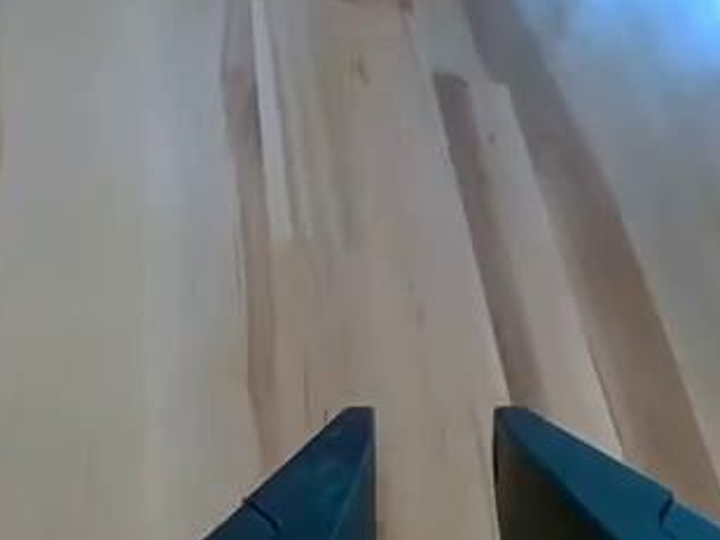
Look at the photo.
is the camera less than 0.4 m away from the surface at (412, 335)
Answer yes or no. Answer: yes
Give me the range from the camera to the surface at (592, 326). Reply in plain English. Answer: 0.318 m or so.
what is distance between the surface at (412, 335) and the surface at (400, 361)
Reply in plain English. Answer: I'd say 0.013 m.
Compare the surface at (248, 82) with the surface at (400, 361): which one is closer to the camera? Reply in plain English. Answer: The surface at (400, 361) is nearer.
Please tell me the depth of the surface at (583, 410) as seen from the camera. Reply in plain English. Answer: Roughly 0.291 m.
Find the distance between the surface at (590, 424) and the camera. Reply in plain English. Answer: Depth: 0.288 m.
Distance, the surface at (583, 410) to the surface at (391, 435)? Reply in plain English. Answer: Around 0.083 m, point to point.
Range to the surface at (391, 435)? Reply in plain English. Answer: Roughly 0.257 m.
